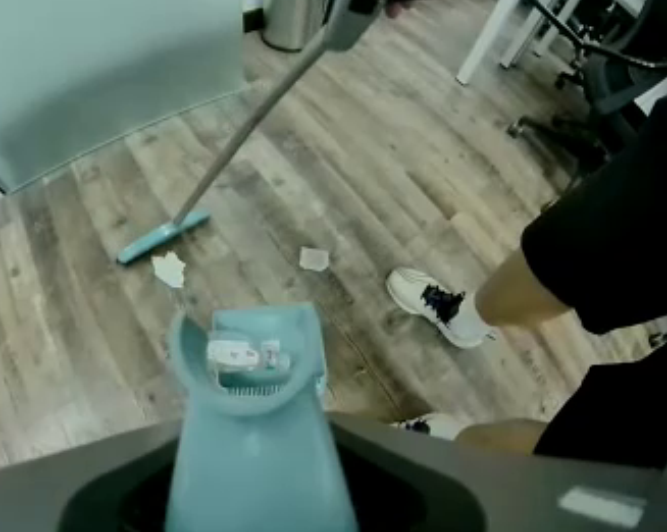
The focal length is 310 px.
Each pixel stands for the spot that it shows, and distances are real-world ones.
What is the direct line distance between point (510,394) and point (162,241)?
About 1010 mm.

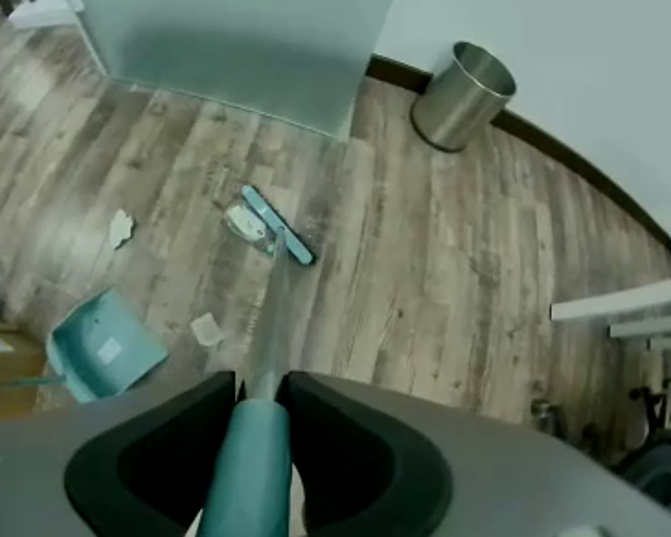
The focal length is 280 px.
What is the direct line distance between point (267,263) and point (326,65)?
About 523 mm.

